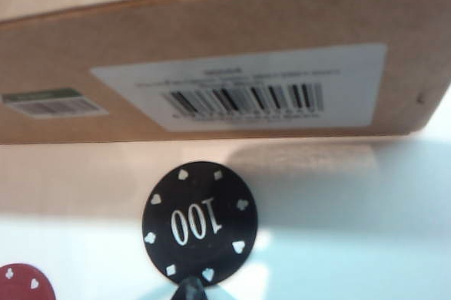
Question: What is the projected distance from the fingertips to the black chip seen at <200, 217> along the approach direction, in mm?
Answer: 22

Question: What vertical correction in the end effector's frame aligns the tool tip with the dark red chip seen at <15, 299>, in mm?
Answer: down: 29

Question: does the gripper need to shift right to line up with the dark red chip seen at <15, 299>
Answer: Nope

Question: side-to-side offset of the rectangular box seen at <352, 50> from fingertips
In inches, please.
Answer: right: 1.3

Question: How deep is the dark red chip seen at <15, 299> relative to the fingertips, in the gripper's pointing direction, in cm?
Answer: 1.5

